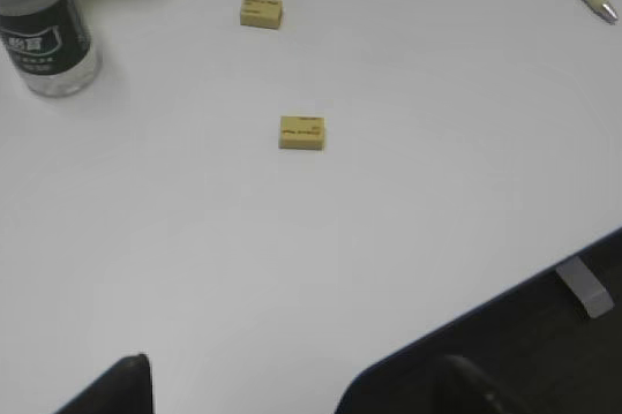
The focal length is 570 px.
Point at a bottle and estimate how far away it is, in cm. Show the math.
Pixel: (38, 22)
Edge pixels: (7, 49), (79, 13)
Size in pixels = sqrt((79 - 7)**2 + (49 - 13)**2) = 80 px
True size ~ 5.4 cm
Distance = focal length * true size / size in pixels = 570 * 5.4 / 80 = 38.5 cm
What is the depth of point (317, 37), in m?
0.454
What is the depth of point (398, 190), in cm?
38.6
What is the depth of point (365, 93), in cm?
42.6
